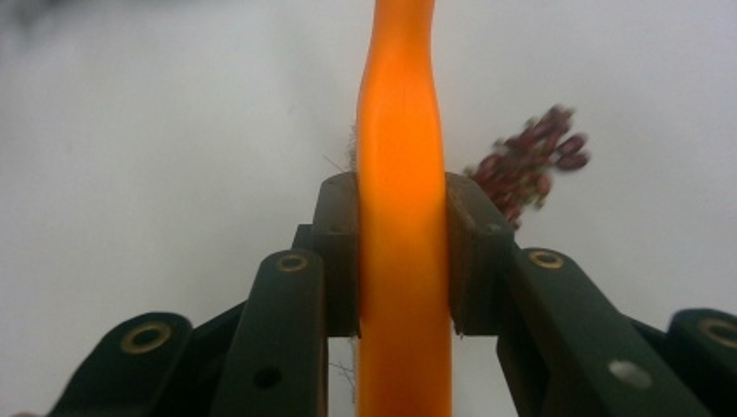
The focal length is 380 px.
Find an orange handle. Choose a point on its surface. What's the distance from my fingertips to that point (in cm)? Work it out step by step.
Where the fingertips would meet: at (397, 230), depth ≈ 11.2 cm
Orange handle: at (405, 317), depth ≈ 8.6 cm
Ahead = object depth - fingertip depth = 8.6 - 11.2 = -2.6 cm
Right of the fingertips ≈ 0.0 cm
Down from the fingertips ≈ 1.8 cm
Straight-line distance = sqrt(ahead^2 + right^2 + down^2) = sqrt((-2.6)^2 + 0.0^2 + 1.8^2) = 3.2 cm
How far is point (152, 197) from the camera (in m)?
0.214
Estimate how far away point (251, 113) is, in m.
0.223
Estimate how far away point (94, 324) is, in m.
0.195
